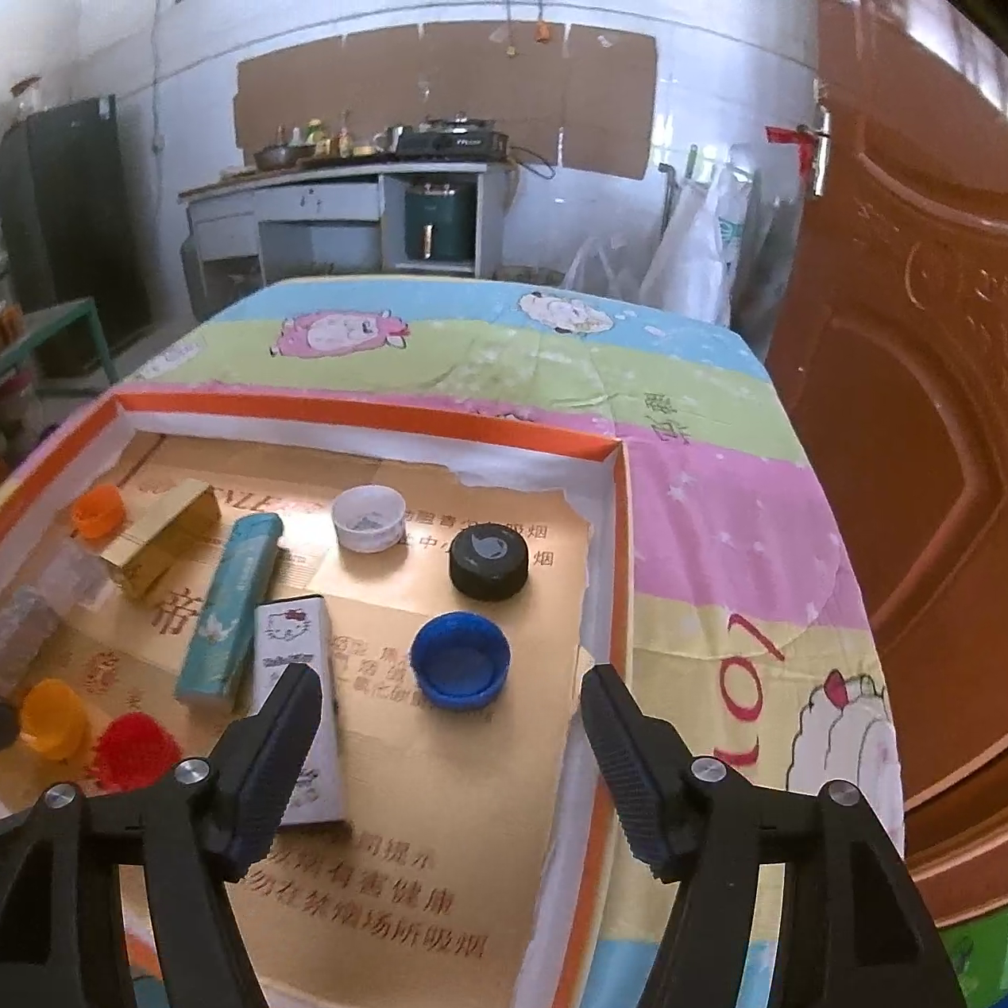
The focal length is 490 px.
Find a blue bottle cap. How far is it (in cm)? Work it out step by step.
Location: (461, 654)
Opposite edges: (410, 660), (509, 660)
Apparent size = 509 - 410 = 99 px
Physical size ≈ 3.0 cm
Distance = focal length × physical size / apparent size = 490 × 3.0 / 99 = 14.8 cm
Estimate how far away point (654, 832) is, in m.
0.066
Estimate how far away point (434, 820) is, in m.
0.125
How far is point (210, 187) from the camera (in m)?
1.307
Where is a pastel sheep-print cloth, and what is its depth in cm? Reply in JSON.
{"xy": [752, 654], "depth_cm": 16.5}
